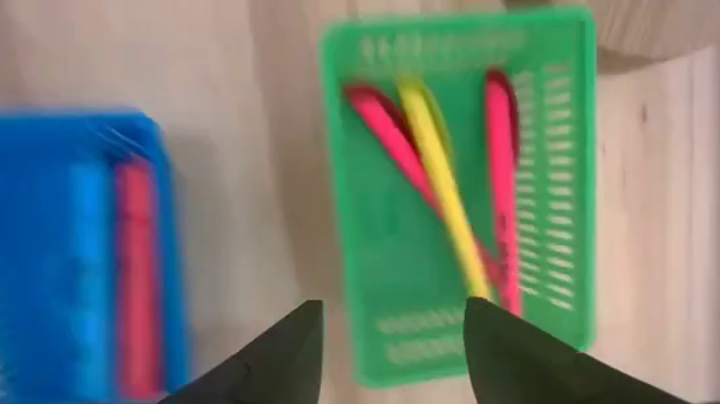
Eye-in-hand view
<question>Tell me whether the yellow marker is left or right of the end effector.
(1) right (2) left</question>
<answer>(1) right</answer>
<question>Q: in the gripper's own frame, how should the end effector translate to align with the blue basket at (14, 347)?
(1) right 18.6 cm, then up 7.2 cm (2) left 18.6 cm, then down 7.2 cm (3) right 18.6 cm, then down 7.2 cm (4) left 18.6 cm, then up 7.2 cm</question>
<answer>(2) left 18.6 cm, then down 7.2 cm</answer>
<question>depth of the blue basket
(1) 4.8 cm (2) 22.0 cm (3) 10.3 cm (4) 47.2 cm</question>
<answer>(2) 22.0 cm</answer>
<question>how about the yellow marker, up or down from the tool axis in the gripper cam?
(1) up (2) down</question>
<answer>(1) up</answer>
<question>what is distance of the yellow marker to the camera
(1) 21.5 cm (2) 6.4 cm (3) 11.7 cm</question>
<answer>(1) 21.5 cm</answer>
